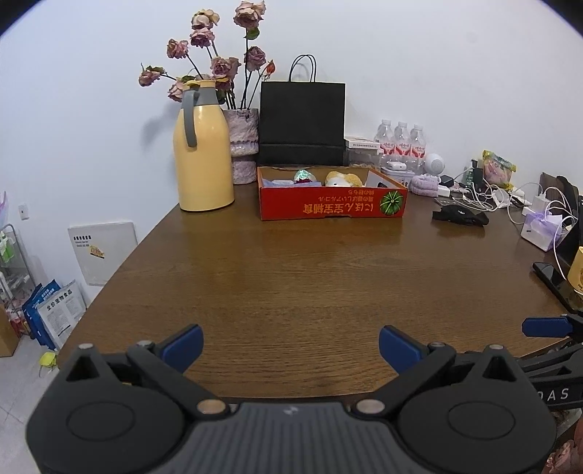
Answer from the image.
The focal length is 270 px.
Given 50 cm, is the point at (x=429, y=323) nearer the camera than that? Yes.
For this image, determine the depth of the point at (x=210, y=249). Around 44.1 cm.
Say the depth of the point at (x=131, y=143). Around 80.4 cm.
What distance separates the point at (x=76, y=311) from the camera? Around 109.9 cm.
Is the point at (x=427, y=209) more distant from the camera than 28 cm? Yes.
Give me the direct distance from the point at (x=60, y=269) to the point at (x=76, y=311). Around 24.5 cm.
